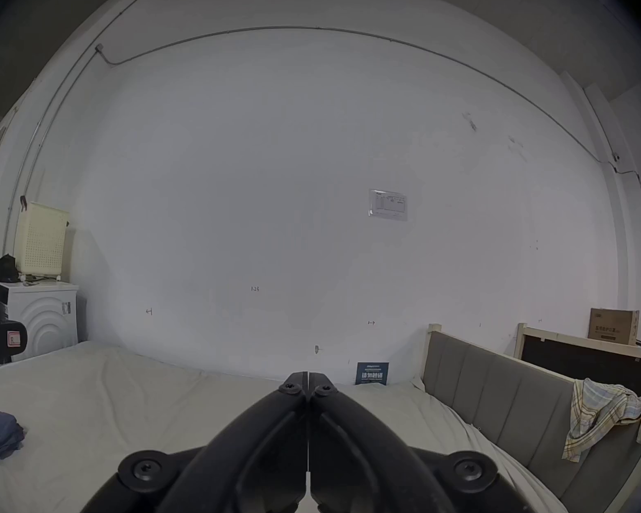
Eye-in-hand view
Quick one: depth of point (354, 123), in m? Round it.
1.29 m

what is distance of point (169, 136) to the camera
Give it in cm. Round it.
121 cm

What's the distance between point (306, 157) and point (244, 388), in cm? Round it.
122 cm

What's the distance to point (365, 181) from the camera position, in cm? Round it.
125 cm

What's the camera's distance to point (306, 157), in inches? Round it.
49 in

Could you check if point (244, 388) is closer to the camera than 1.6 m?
yes

